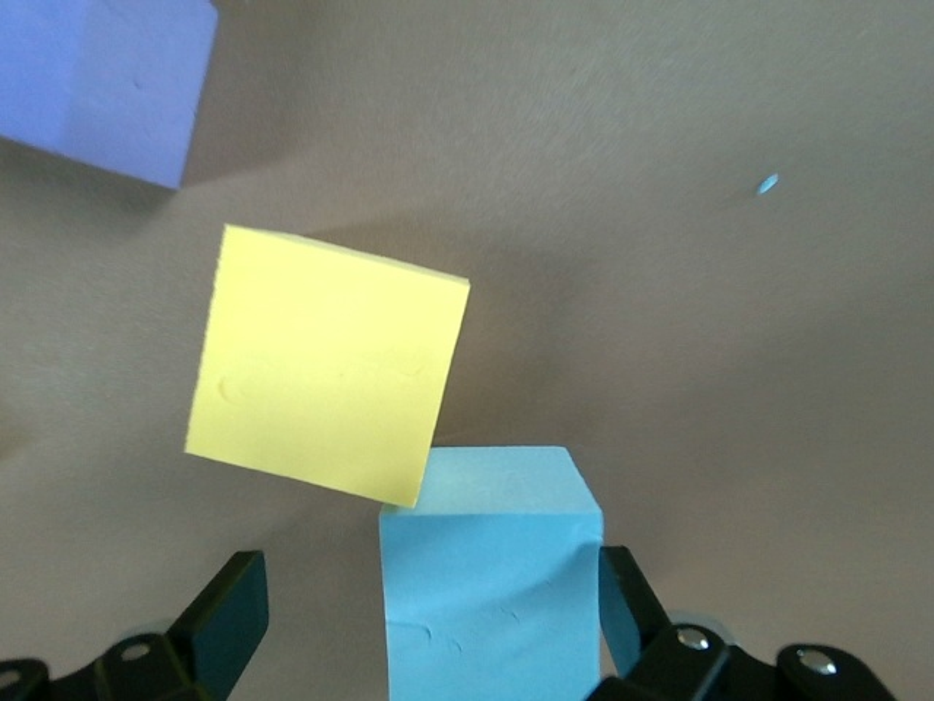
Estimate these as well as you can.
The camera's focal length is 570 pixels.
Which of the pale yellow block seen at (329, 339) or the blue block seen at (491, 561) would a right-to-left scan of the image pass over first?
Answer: The blue block.
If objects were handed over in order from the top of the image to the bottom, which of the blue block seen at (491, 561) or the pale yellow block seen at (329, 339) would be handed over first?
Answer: The pale yellow block.
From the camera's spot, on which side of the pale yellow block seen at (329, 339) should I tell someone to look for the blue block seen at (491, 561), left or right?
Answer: Right.
